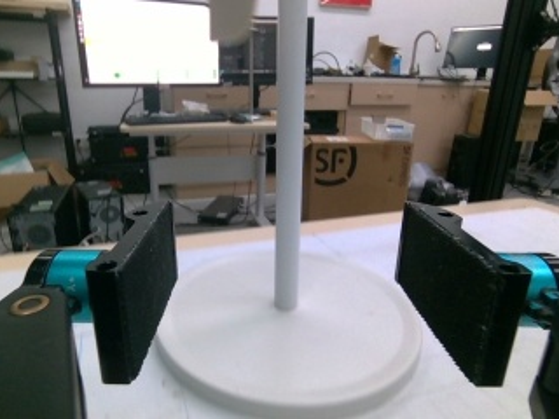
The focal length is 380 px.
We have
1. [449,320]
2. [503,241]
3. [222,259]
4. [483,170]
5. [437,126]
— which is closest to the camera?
[449,320]

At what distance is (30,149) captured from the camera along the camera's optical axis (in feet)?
8.68

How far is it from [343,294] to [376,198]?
69.19 inches

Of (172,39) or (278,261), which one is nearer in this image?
(278,261)

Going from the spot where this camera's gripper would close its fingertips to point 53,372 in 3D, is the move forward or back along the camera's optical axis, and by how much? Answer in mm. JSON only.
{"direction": "back", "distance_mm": 67}

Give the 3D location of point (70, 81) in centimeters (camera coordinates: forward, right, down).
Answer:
(269.1, -154.7, -95.2)

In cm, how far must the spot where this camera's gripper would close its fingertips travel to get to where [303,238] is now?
36.2

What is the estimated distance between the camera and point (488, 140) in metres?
1.49

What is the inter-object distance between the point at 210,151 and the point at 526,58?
5.962ft

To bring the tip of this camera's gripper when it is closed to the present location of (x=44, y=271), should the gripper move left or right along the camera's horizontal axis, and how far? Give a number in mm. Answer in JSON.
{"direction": "left", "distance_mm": 50}

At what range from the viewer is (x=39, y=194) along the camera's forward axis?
1.53 meters

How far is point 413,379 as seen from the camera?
257 millimetres

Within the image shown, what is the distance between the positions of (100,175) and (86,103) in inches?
25.01

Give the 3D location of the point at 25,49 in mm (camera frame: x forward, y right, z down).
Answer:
(2550, -1805, -1137)

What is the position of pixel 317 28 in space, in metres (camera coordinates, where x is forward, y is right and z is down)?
(3.149, 0.304, -1.491)

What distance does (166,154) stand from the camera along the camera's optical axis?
252.6 cm

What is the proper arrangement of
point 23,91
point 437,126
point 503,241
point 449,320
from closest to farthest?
point 449,320 < point 503,241 < point 23,91 < point 437,126

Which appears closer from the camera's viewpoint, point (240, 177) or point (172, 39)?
point (172, 39)

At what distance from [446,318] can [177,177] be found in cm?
196.8

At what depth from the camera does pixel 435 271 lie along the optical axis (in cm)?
9.1

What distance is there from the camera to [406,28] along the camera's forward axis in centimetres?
336.1

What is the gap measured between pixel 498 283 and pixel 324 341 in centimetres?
21.9

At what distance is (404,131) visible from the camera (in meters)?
1.96

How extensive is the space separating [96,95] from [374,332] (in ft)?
9.96

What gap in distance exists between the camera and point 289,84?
25.2 cm

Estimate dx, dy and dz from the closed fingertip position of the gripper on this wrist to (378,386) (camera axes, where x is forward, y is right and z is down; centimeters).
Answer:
(12.1, 5.9, 10.1)

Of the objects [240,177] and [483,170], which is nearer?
[483,170]
